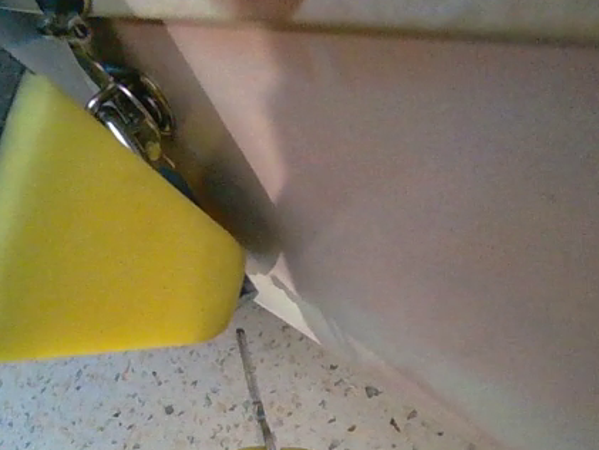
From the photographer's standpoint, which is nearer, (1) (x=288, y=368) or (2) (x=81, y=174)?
(2) (x=81, y=174)

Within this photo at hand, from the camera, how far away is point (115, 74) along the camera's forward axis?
93 millimetres

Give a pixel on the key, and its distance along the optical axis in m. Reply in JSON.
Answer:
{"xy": [256, 393], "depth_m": 0.172}

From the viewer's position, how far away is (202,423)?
174 millimetres

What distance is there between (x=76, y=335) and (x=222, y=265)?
24 millimetres

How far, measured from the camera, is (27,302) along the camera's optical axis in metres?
0.064

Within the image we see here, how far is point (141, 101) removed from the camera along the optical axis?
0.311ft

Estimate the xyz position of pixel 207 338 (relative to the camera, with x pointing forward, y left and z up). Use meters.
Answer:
(0.084, 0.014, -0.017)

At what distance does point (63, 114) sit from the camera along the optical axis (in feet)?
0.216

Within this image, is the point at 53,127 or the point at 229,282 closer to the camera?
the point at 53,127

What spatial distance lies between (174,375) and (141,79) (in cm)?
12.6

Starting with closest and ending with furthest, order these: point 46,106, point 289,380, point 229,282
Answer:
point 46,106 < point 229,282 < point 289,380

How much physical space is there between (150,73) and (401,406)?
0.109 m

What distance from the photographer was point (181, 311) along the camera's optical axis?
0.260ft

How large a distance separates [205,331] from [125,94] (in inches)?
1.62

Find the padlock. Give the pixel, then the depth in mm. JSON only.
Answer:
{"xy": [137, 118], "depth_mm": 93}

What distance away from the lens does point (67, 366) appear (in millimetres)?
216

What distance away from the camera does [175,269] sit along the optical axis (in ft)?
0.255

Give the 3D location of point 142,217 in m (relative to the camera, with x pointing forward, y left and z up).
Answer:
(0.073, 0.021, 0.001)
